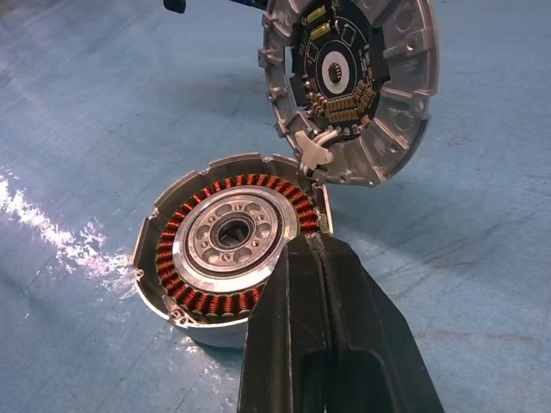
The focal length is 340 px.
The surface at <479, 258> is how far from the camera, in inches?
6.2 in
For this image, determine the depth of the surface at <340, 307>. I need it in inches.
2.6 in
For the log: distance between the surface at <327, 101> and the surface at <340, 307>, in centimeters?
10.7 cm
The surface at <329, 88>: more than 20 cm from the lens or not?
No
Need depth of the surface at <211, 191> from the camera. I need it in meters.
0.193 m
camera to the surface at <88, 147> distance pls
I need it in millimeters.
298 mm
